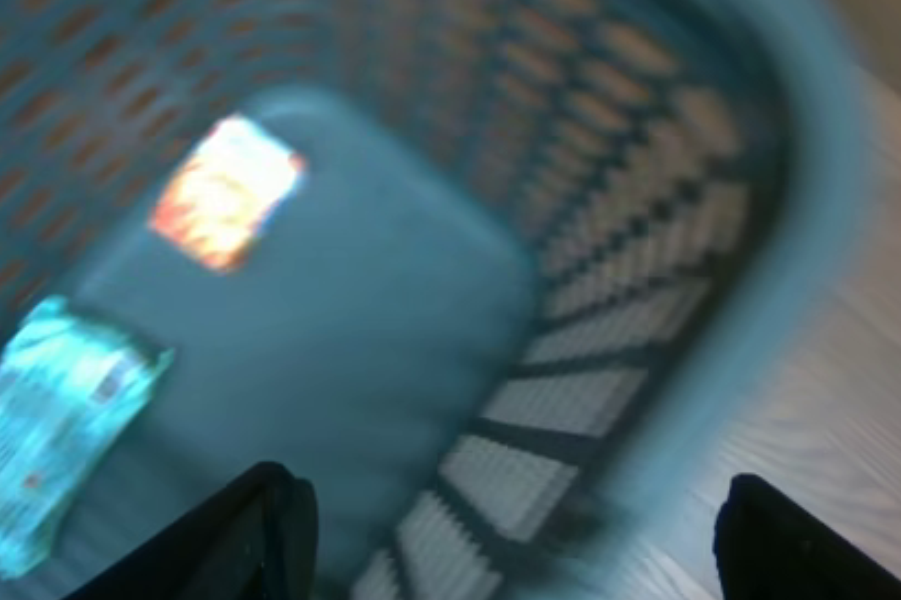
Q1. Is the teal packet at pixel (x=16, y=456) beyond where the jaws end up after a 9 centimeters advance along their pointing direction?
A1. Yes.

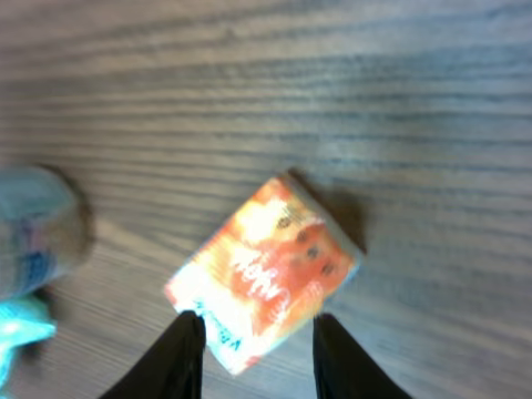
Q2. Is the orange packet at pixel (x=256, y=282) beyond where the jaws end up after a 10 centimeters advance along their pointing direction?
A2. No.

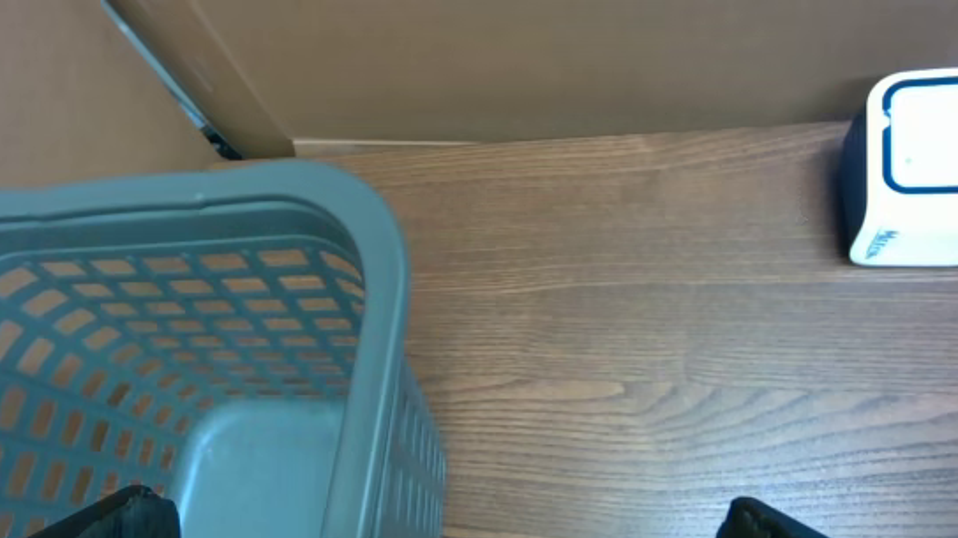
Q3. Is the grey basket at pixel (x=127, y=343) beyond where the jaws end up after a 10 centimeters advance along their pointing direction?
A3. Yes.

